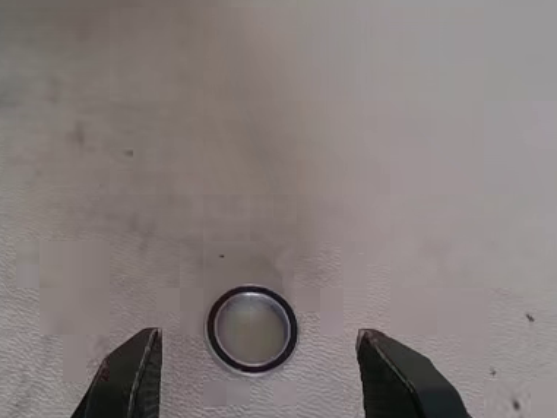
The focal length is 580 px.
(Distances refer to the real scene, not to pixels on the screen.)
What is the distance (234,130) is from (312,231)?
0.037 m

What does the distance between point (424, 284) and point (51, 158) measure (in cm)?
10.5

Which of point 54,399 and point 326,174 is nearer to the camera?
point 54,399

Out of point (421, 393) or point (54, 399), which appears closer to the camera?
point (421, 393)

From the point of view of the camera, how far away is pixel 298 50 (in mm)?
186

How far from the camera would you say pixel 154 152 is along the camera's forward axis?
6.26 inches

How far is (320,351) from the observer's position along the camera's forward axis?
0.138 meters

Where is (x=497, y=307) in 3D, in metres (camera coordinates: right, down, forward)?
(0.055, 0.026, 0.154)

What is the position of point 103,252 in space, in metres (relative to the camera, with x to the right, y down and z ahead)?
(-0.045, 0.011, 0.142)

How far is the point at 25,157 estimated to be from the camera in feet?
0.498

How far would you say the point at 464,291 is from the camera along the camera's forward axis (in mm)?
154

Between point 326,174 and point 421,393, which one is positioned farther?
point 326,174

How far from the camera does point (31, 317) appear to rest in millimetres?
130

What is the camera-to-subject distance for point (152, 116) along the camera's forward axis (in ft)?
0.541

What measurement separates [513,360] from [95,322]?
10.3cm

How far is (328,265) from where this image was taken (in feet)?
0.493

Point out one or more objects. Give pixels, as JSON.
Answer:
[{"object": "small metal ring", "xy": [249, 329]}]
